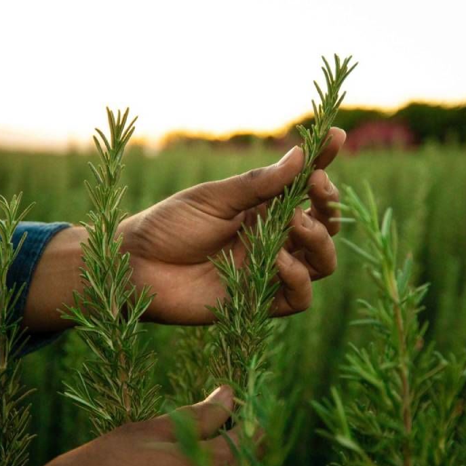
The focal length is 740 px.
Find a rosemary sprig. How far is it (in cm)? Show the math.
Position in the image: (265, 247)
Edges: (219, 377), (338, 57)
Span in the image = sqrt((338 - 219)**2 + (377 - 57)**2) = 341 px
Actual span ~ 19.0 cm
Distance = focal length * actual span / span in the image = 740 * 19.0 / 341 = 41.2 cm
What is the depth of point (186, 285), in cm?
55.9
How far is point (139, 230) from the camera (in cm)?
54.0
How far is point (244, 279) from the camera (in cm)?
41.8
